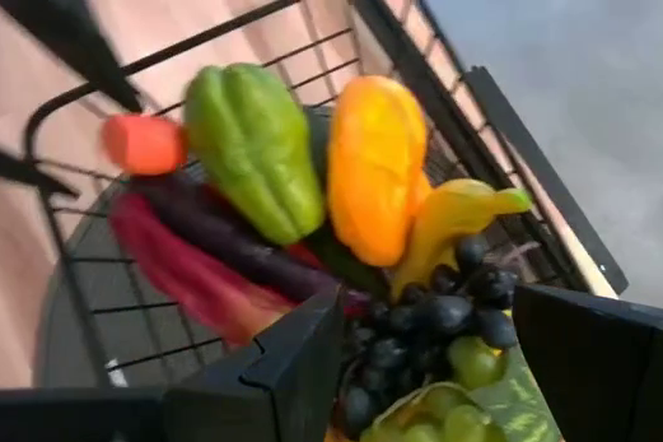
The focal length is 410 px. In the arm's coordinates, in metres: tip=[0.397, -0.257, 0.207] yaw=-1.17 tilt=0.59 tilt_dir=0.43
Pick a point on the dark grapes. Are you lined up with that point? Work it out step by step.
Dark grapes: pixel (430, 324)
Spot straight below the gripper: (417, 313)
Error right in the image ≈ 0.007 m
Error up in the image ≈ -0.005 m
Image right, in the arm's axes = (cos(yaw), sin(yaw)) = (cos(-1.17), sin(-1.17)) = (0.390, -0.921)
Image up, in the arm's axes = (-sin(yaw), cos(yaw)) = (0.921, 0.390)
Move = error right * image right + error up * image up = 0.007 * (0.390, -0.921) + (-0.005) * (0.921, 0.390) = (-0.002, -0.008) m
New position = tip + move = (0.397, -0.257) + (-0.002, -0.008) = (0.395, -0.265) m
Distance to move = sqrt((-0.002)^2 + (-0.008)^2) = 0.008 m
Lined up (within 0.02 m)? 0.008 < 0.02, so yes
